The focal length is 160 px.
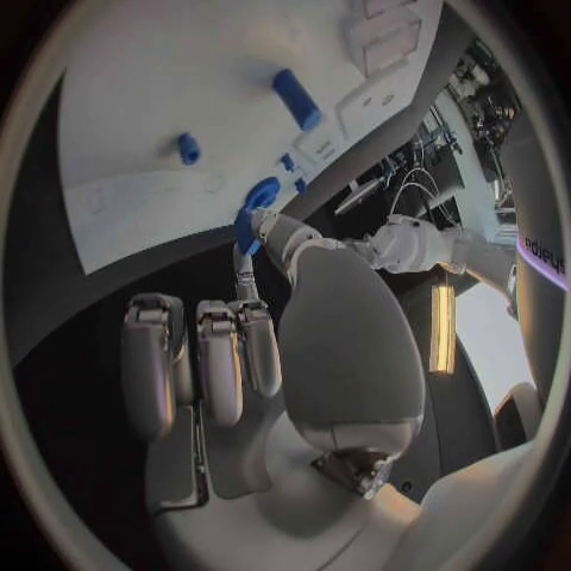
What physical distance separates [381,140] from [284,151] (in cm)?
34.5

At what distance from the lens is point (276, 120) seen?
12.3 cm

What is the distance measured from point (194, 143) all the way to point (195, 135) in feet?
0.08

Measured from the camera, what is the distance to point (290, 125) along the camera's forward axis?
14.2 centimetres

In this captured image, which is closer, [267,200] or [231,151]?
[231,151]

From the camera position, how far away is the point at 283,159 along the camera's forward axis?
0.19 meters

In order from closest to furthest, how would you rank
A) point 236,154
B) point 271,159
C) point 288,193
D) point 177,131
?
1. point 177,131
2. point 236,154
3. point 271,159
4. point 288,193

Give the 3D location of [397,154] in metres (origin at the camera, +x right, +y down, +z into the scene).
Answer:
(0.657, -0.592, 0.641)

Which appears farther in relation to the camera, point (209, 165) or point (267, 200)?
point (267, 200)

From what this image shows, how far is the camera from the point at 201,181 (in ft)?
0.46

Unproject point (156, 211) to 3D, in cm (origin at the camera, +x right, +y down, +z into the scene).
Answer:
(-12.4, -5.9, 12.4)

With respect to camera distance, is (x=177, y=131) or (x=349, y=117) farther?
(x=349, y=117)

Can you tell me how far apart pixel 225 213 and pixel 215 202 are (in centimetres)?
4.3

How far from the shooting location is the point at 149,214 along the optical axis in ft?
0.39

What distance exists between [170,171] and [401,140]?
2.297 ft

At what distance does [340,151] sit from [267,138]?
20.5 centimetres

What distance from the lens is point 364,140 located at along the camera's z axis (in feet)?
0.90

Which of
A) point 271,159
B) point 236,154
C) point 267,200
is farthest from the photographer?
point 267,200

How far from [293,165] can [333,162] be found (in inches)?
7.00

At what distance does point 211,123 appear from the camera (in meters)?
0.09

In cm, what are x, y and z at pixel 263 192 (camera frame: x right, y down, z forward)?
(-2.7, -11.5, 22.9)

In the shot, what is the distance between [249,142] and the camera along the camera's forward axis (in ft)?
0.44

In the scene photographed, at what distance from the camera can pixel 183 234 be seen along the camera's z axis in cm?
20.0
